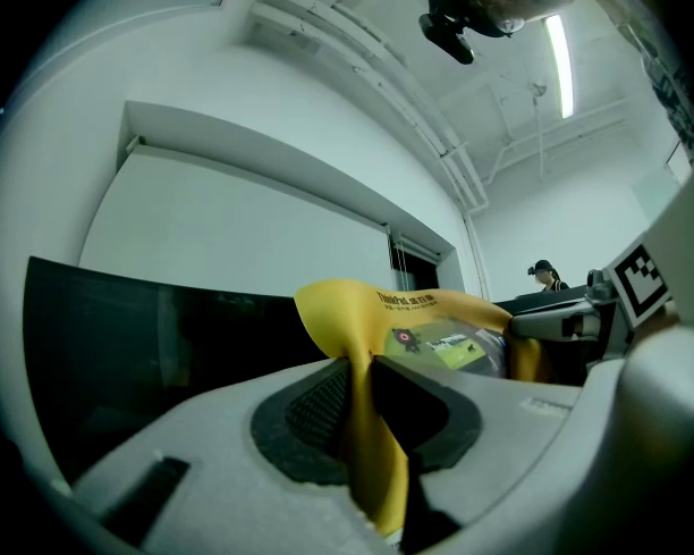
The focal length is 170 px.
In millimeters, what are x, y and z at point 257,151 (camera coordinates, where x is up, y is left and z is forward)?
(449, 322, 495)

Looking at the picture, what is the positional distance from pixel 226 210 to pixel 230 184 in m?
0.11

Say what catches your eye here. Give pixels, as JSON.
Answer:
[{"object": "strip light", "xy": [559, 51]}]

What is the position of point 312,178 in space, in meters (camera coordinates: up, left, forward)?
(0.411, 0.146, 0.650)

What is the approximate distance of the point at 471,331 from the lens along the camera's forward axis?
6.26 inches

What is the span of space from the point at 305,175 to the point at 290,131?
0.18m

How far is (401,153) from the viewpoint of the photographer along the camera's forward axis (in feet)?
4.13

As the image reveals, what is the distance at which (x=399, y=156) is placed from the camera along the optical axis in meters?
1.19

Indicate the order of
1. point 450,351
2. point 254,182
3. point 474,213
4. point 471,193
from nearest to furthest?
point 450,351, point 254,182, point 471,193, point 474,213

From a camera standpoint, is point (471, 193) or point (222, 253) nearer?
point (222, 253)

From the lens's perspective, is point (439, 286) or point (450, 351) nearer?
point (450, 351)

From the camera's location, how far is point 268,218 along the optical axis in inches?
22.20

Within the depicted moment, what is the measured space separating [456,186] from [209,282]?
2.57 m

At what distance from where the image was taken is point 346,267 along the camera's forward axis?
0.74 m

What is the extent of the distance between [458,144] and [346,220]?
160.7 centimetres

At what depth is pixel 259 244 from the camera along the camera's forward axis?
0.53 m

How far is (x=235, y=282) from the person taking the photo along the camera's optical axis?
46.0cm

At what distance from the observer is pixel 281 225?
1.944 ft
